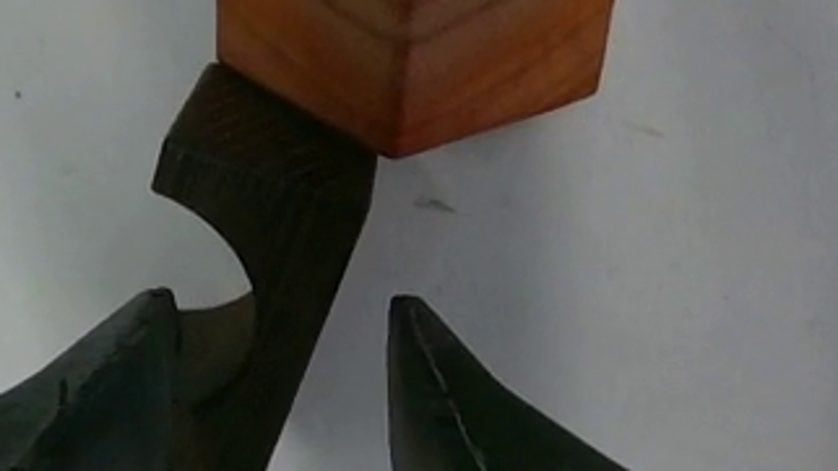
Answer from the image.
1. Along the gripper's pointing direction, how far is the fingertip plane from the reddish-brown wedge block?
Approx. 16 mm.
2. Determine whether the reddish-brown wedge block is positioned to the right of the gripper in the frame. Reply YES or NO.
YES.
